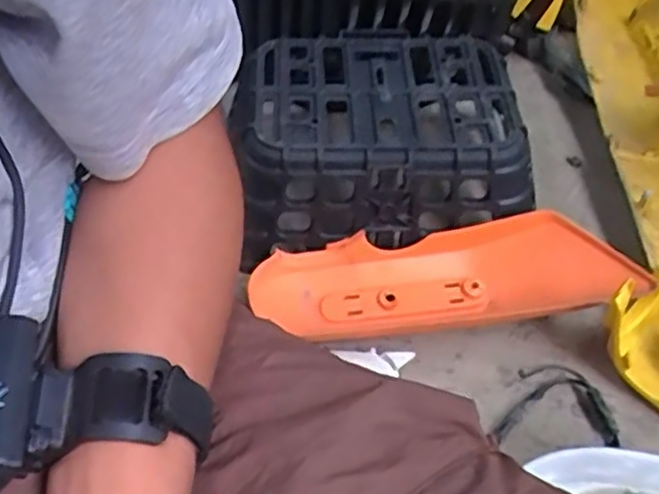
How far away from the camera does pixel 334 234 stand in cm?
67.8

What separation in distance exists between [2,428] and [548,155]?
676mm

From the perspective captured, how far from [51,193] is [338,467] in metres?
0.195

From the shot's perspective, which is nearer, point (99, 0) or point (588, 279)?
point (99, 0)

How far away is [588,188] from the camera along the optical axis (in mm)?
805

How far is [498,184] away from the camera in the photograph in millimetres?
659

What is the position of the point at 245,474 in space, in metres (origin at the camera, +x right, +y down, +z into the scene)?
(-0.034, 0.091, 0.300)

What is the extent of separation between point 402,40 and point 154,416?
1.745 feet

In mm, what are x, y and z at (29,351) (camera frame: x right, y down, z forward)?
(-125, 43, 310)

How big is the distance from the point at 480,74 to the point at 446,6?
13.7 centimetres

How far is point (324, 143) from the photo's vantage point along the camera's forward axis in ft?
2.146

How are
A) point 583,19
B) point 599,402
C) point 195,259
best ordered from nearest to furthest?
point 195,259
point 599,402
point 583,19

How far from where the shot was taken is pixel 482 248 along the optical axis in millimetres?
674

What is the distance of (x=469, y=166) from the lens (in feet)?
2.144

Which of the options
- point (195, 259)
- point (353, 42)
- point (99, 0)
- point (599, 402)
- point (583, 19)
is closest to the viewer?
point (99, 0)

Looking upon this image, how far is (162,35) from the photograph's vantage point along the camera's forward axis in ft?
1.023

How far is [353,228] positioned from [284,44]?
20.0cm

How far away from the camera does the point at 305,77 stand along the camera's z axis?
28.13 inches

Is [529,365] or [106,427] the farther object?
[529,365]

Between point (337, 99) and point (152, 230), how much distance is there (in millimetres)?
375

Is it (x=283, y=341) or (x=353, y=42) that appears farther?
(x=353, y=42)

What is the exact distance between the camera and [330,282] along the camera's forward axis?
0.673 meters

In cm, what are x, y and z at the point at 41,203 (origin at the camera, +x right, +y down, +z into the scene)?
(-13.9, -2.1, 36.0)
